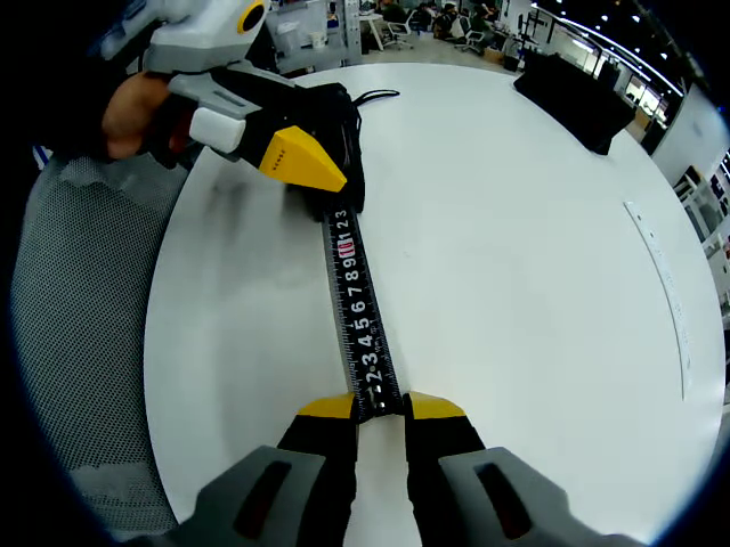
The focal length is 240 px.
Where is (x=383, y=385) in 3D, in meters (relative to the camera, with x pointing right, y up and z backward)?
(0.005, -0.053, -0.113)

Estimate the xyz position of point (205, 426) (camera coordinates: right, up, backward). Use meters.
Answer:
(-0.117, -0.102, -0.113)

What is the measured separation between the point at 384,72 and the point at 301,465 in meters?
0.51

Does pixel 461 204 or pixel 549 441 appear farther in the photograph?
pixel 461 204

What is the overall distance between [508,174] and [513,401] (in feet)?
0.65

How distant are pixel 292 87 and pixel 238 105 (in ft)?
0.25

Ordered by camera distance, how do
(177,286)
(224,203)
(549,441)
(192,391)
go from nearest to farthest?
(549,441)
(192,391)
(177,286)
(224,203)

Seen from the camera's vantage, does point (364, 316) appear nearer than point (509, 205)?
Yes

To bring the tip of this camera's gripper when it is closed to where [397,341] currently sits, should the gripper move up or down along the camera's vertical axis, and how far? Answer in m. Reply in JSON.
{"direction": "up", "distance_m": 0.026}

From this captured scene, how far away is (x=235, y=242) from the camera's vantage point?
173 mm

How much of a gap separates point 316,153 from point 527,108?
0.40m

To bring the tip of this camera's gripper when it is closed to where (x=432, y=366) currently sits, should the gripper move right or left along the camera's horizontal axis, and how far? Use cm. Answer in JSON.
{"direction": "right", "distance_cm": 2.9}

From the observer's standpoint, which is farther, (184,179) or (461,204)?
(184,179)

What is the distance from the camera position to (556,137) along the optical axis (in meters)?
0.24

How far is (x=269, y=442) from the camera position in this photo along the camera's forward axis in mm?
112

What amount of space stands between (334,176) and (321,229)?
53mm

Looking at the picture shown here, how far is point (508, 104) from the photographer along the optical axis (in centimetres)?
27.2

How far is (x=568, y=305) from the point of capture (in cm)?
13.8

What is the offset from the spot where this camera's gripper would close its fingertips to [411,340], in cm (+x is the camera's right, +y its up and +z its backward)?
(1.7, 2.7, -1.1)

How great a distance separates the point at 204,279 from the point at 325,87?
0.17 m

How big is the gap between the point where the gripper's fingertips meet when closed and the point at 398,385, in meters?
0.01

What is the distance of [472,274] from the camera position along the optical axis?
0.15 meters

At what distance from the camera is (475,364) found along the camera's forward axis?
0.13 m

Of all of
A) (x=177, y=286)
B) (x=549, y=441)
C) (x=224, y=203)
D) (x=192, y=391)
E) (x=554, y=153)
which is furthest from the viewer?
(x=554, y=153)

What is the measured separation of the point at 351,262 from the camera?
5.56 inches

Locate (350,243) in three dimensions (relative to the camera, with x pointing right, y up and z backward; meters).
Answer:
(-0.015, 0.022, -0.147)

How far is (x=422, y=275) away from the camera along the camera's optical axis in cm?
15.3
